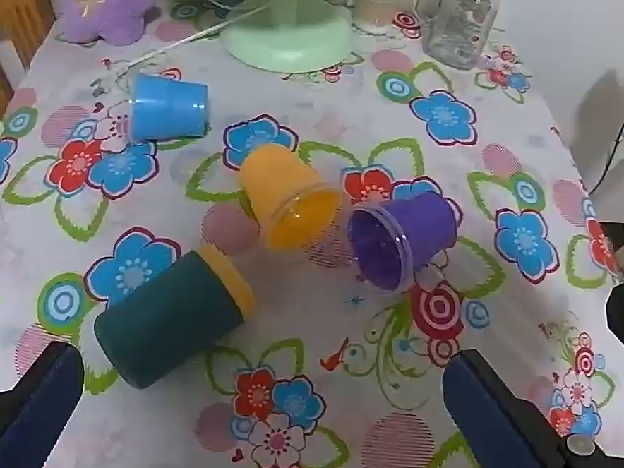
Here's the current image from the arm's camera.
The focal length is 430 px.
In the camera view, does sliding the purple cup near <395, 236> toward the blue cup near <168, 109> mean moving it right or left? left
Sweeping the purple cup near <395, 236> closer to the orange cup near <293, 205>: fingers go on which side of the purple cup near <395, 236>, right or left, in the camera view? right
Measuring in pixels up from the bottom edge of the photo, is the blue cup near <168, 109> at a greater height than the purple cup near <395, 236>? yes
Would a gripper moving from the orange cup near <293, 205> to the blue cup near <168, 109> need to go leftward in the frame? yes
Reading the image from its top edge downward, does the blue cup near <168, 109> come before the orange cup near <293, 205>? yes
